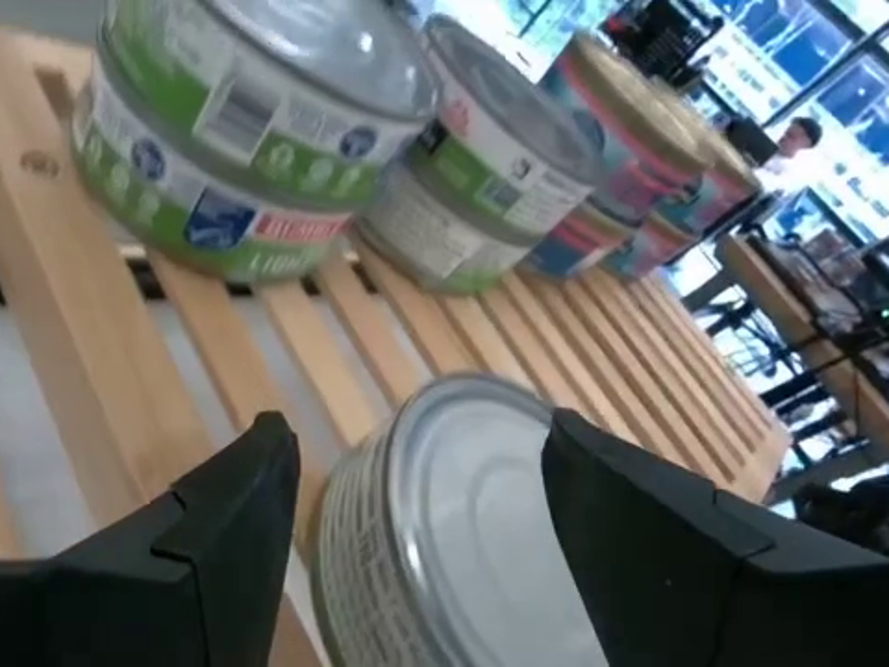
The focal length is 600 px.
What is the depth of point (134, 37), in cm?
13.2
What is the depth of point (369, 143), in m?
0.143
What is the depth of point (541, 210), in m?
0.208
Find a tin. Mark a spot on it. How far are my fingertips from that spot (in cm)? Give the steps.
Where the fingertips would meet: pixel (418, 444), depth ≈ 11.0 cm
Tin: pixel (293, 84), depth ≈ 12.6 cm
Forward = object depth - fingertip depth = 12.6 - 11.0 = 1.6 cm
Right of the fingertips ≈ -2.5 cm
Down from the fingertips ≈ -7.3 cm
Total distance = sqrt(forward^2 + right^2 + down^2) = sqrt(1.6^2 + (-2.5)^2 + (-7.3)^2) = 7.9 cm
